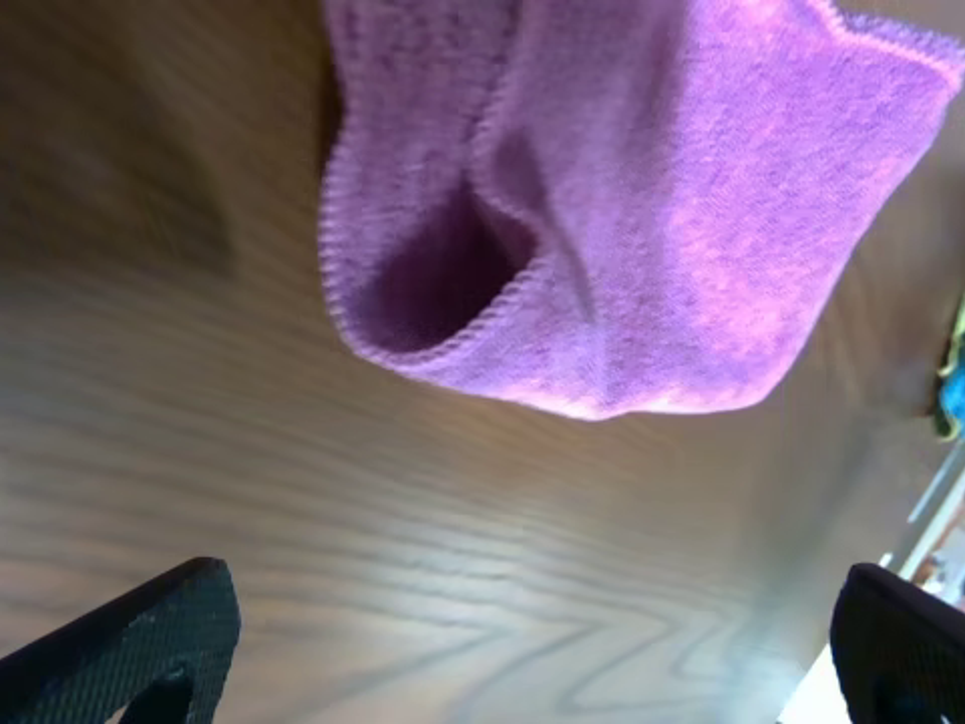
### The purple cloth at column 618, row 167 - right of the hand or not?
Yes.

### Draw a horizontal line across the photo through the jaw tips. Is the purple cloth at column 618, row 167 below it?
No.

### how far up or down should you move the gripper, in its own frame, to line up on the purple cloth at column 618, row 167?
0.048 m up.

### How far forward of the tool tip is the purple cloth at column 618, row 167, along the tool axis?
0.074 m.

